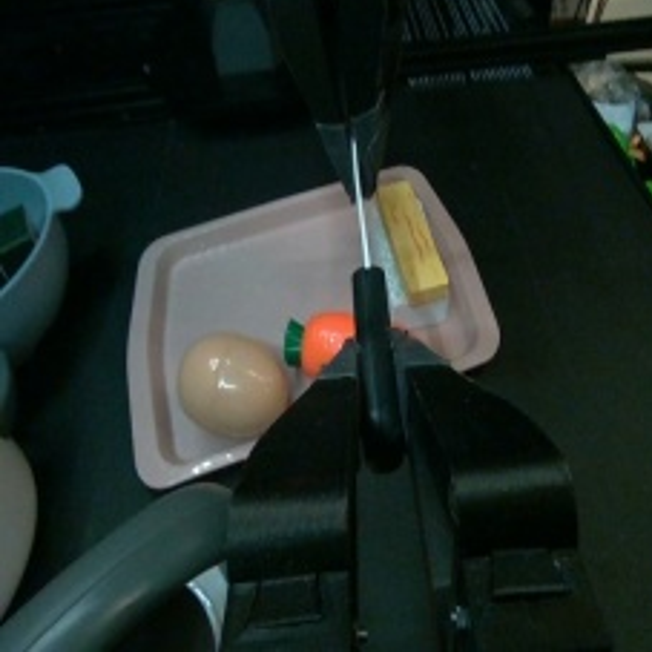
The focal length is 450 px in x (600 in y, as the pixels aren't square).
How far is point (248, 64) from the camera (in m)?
0.504
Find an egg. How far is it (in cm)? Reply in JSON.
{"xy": [231, 386], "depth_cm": 26.8}
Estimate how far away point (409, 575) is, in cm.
24.7
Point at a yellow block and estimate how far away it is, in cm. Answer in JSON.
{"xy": [423, 271], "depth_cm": 31.9}
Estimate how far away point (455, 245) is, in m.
0.362
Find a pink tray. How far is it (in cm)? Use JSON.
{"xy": [248, 274], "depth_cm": 37.0}
